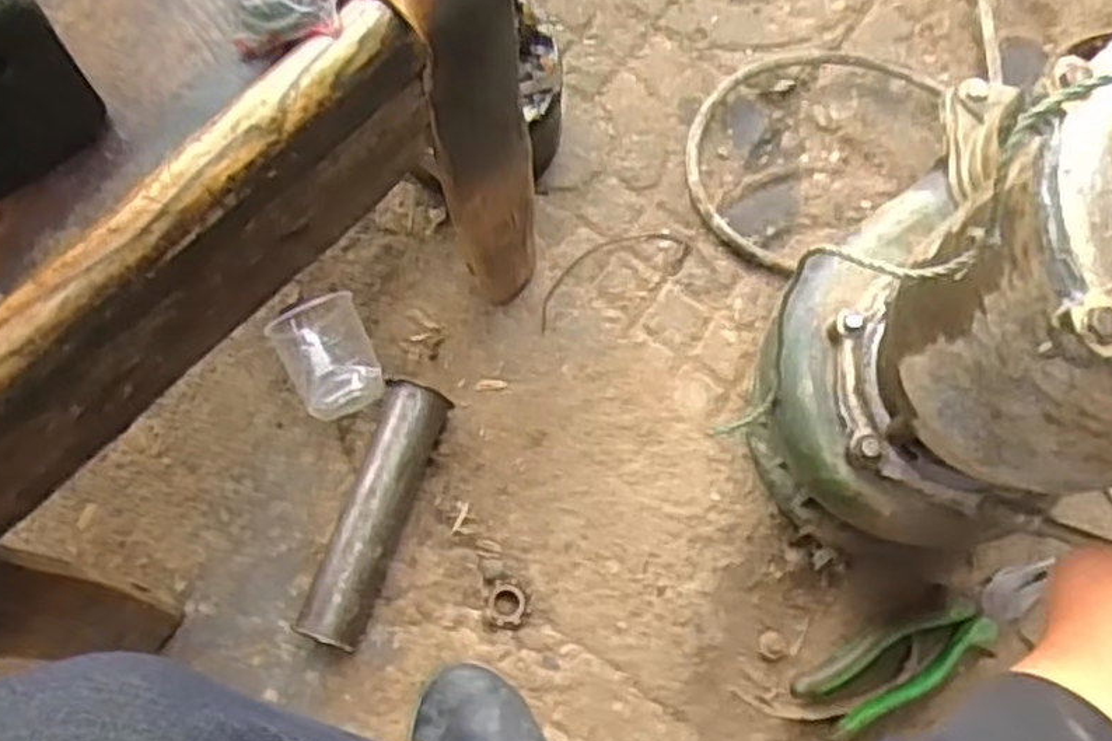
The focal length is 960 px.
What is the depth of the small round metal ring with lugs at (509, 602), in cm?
63.3
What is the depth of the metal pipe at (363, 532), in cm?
62.8
